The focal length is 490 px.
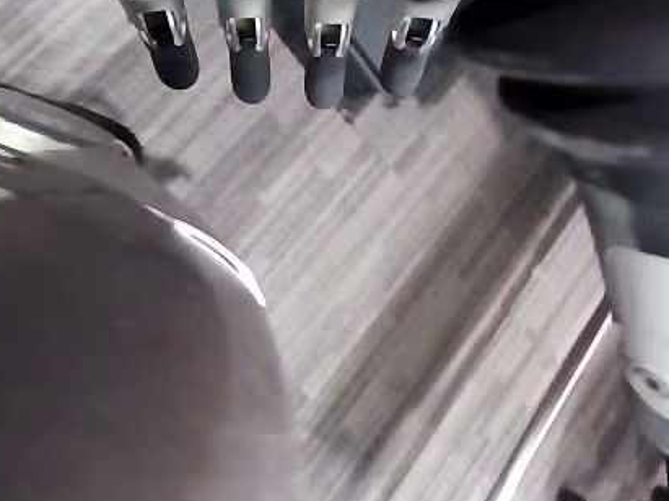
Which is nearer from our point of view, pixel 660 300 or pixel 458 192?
pixel 660 300

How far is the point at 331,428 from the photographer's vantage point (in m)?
0.751

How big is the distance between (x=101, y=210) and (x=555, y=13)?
0.531ft

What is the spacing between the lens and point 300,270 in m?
0.693

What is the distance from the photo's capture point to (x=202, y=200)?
0.614 meters

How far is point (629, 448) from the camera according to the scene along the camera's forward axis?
1.132 meters

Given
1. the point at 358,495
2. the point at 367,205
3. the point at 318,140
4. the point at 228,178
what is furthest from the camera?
the point at 358,495

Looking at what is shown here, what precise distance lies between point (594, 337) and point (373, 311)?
1.297ft

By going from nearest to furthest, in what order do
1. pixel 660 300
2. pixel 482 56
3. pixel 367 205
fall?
pixel 482 56 < pixel 660 300 < pixel 367 205

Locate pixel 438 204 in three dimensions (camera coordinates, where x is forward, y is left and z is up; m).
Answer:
(0.794, -0.166, 0.075)

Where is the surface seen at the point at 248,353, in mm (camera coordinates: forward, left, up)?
(154, 27, -32)

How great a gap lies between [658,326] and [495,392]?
85.6cm

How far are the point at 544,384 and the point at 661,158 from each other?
3.244ft

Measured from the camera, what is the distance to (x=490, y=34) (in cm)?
7.2

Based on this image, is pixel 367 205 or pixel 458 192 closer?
pixel 367 205

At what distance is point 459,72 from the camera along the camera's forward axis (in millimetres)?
779

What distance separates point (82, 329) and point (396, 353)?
0.700 metres

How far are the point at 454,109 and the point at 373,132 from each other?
156 millimetres

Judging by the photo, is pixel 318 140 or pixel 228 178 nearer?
pixel 228 178

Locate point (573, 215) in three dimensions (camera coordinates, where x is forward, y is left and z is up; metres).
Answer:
(0.945, -0.444, 0.067)

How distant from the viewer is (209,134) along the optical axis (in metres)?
0.606

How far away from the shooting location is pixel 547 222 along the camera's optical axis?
0.914 meters

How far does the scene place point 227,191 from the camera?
2.057 ft
